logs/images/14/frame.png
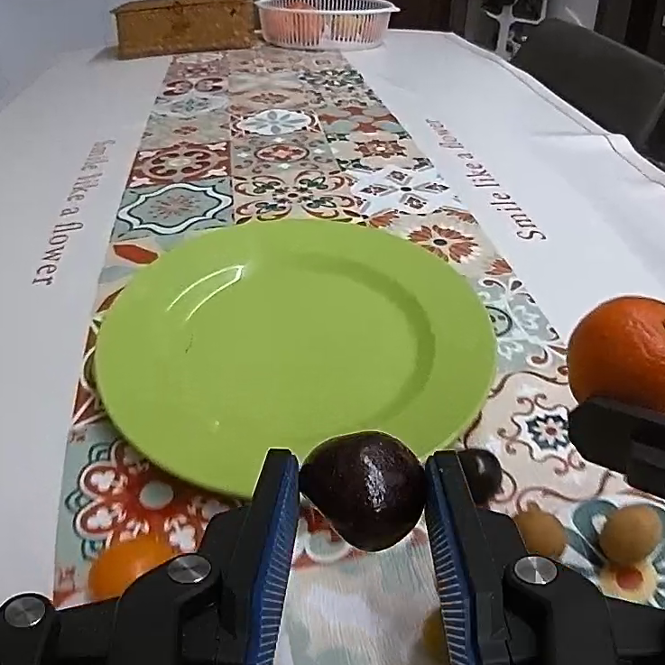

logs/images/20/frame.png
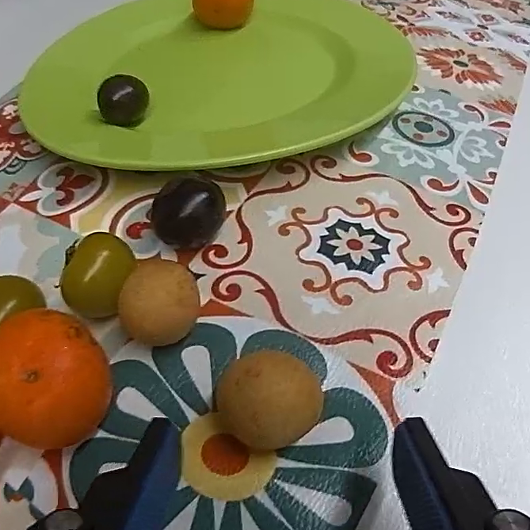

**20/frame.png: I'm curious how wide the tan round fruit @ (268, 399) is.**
29 mm, roughly.

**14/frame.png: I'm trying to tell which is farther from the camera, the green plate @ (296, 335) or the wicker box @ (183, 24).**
The wicker box is further.

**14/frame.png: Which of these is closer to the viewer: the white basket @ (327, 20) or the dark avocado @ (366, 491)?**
It looks like the dark avocado is nearer.

